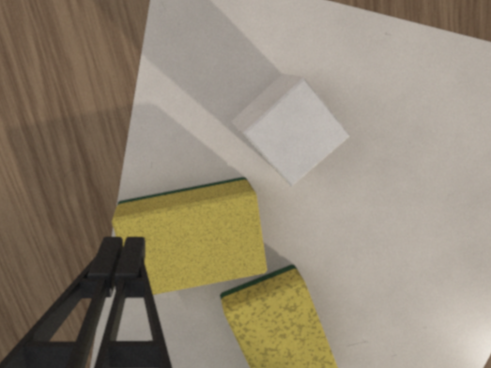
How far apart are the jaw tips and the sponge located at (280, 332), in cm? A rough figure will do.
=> It measures 20 centimetres.
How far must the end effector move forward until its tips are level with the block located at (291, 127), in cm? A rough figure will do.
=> 9 centimetres or so.
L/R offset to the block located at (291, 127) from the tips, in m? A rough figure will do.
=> 0.08 metres right, more or less.
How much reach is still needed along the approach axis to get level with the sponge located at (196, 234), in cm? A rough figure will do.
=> It's 10 centimetres.
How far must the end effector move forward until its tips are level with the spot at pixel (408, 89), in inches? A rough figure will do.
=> Approximately 6 inches.
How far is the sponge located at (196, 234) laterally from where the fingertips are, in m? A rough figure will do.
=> Looks like 0.03 metres right.
